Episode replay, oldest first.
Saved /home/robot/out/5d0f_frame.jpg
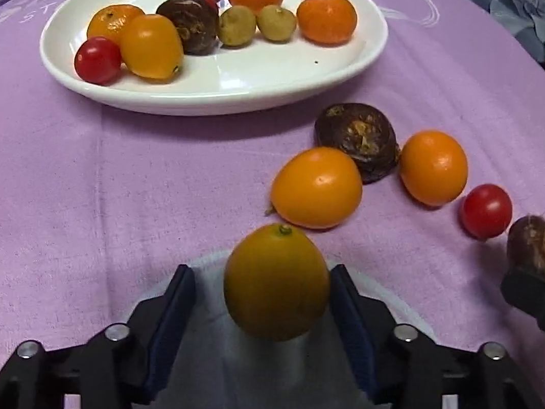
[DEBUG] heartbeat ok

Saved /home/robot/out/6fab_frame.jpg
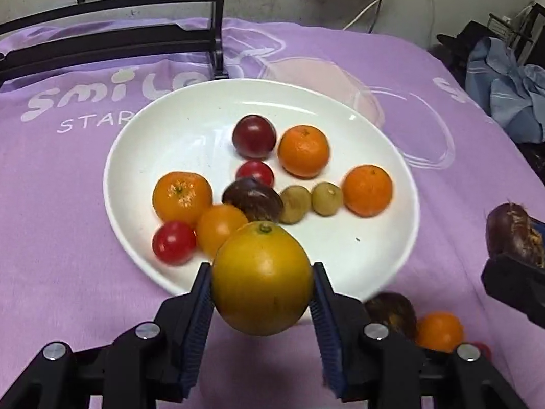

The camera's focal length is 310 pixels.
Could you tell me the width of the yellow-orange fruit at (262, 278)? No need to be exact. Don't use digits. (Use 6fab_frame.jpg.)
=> Four centimetres
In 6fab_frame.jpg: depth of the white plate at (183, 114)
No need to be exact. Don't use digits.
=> Twenty-nine centimetres
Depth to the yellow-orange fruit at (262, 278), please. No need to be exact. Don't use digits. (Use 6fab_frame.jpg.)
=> Ten centimetres
